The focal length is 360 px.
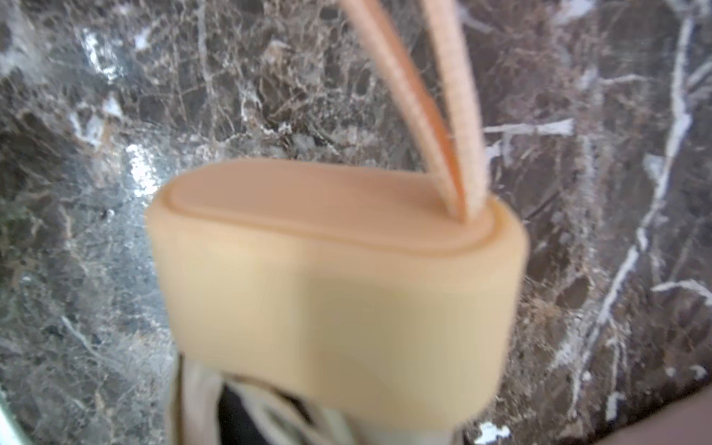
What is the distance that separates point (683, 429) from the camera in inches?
7.83

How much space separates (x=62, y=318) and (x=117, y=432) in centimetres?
5.5

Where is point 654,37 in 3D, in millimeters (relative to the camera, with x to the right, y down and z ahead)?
(108, -63, 136)

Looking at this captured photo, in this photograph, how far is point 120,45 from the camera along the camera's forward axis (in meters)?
0.10

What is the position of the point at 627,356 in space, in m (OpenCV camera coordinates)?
(0.136, 0.062, 0.198)

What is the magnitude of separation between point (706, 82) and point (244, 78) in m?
0.17

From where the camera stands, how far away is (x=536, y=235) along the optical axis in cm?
15.7

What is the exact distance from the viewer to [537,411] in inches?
7.85

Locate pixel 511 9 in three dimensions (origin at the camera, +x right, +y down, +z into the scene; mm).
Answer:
(51, -67, 121)

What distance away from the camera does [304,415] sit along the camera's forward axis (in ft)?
0.25

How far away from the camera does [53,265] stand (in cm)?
11.7

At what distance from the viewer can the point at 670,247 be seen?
176 millimetres

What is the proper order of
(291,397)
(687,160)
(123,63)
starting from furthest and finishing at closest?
(687,160) > (123,63) > (291,397)

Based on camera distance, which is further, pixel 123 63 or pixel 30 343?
pixel 30 343

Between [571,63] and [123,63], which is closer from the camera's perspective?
[123,63]

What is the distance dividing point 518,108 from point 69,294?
173mm

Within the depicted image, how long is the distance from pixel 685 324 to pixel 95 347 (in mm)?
272

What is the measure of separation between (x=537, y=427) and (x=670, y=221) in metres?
0.12

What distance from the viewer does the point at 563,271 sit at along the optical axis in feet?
0.55

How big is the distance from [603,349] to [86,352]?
0.23 m

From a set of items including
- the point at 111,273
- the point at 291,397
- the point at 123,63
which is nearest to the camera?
the point at 291,397

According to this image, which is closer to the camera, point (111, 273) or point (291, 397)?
point (291, 397)

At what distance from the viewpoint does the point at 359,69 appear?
0.12 meters
